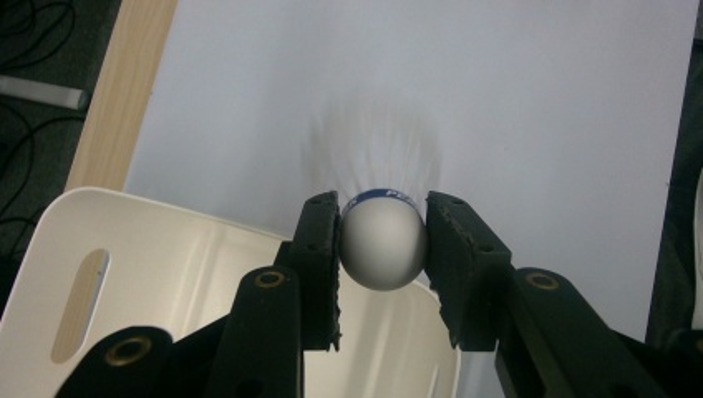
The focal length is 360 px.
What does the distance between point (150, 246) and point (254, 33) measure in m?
0.24

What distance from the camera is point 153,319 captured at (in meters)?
0.33

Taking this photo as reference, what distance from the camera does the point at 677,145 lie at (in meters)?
0.30

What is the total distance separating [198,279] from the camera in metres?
0.35

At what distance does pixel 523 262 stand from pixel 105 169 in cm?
45.3

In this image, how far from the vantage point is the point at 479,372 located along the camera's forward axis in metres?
0.30

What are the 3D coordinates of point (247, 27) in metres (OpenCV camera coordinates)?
(-0.113, -0.187, 0.390)

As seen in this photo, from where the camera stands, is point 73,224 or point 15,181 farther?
point 15,181

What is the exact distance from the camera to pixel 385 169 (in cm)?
34.1

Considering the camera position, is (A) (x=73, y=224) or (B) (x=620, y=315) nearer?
(A) (x=73, y=224)

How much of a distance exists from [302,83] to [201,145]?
12.6cm

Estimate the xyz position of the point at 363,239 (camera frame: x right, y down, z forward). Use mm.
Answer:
(3, 11, 99)

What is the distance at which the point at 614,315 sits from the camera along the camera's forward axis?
0.952 ft

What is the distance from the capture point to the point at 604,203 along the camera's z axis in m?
0.30

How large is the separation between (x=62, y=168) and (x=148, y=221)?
49.79 inches

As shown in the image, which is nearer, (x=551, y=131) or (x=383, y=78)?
(x=551, y=131)

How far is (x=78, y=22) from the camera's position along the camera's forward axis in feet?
4.25
